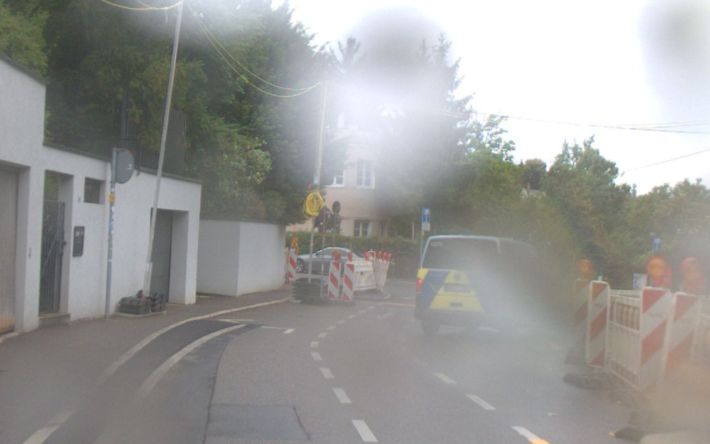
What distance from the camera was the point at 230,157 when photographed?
28.5m

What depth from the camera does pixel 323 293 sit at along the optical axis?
92.3 ft

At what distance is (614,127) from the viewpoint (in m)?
27.3

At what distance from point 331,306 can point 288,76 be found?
8739 mm

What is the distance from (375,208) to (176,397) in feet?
152

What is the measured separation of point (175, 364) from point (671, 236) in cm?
4821

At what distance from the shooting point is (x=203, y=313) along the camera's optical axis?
21.4 m

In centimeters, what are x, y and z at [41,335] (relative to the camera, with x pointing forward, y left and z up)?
(1444, 455, -156)

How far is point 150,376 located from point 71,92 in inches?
419

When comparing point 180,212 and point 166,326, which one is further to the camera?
point 180,212

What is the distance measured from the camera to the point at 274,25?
32.6 meters

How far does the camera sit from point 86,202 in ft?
65.3

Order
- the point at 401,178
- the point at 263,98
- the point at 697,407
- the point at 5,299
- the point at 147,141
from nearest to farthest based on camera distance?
the point at 697,407 → the point at 5,299 → the point at 147,141 → the point at 263,98 → the point at 401,178

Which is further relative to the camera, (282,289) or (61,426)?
(282,289)

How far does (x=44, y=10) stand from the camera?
1923cm

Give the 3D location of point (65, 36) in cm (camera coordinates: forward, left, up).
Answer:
(1953, 564, 344)

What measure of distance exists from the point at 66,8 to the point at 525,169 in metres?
59.1

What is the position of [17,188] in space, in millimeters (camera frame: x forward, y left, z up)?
(14212, 4818, 452)

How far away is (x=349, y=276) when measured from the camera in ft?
94.1

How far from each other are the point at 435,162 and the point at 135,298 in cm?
3608

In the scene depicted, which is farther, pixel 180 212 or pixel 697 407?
pixel 180 212

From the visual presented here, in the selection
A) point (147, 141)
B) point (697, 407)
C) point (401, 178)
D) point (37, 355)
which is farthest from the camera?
point (401, 178)

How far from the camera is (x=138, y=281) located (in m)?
20.3
